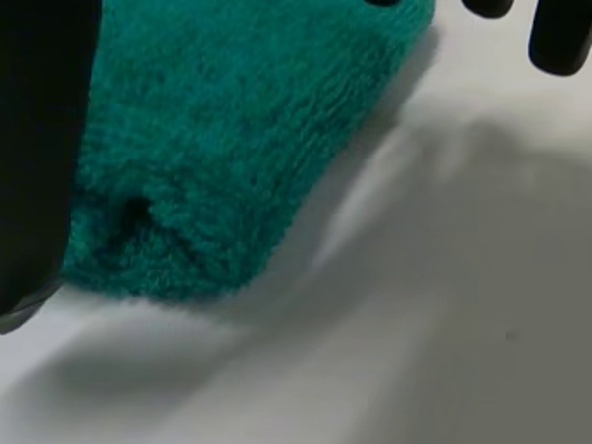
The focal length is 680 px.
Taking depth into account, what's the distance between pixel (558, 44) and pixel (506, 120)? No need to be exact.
~7 cm

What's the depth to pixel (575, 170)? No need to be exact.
~17 cm

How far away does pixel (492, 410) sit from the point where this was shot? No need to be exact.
~11 cm

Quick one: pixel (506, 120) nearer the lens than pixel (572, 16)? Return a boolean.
False

